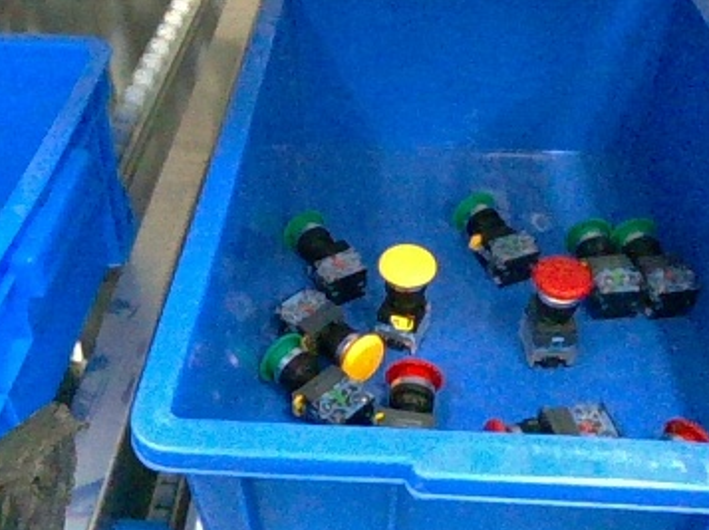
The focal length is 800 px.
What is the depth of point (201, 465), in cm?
32.7
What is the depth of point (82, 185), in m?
0.513
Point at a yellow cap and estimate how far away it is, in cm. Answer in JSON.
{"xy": [408, 266], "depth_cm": 55.9}
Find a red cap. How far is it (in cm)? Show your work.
Location: (563, 276)
Endpoints: (533, 278), (590, 278)
Apparent span = 590 − 533 = 57 px
Actual span ≈ 3.9 cm
Depth = focal length × actual span / apparent span = 800 × 3.9 / 57 = 54.7 cm
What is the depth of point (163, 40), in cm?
84.1
